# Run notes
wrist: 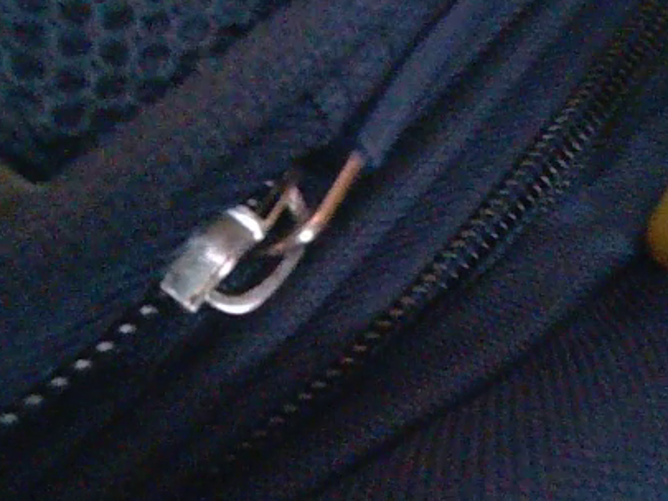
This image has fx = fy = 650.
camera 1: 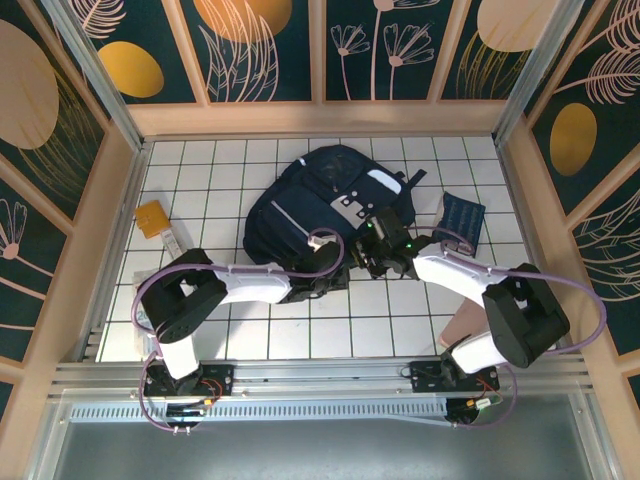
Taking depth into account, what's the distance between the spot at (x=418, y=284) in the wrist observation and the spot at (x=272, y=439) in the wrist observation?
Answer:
2.9 cm
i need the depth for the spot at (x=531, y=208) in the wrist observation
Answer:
9.4 cm
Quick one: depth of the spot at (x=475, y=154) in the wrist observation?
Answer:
9.4 cm
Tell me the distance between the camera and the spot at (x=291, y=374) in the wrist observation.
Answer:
8.8 cm
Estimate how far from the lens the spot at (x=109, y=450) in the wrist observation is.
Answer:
8.4 cm
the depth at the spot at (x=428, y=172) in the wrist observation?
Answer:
9.2 cm
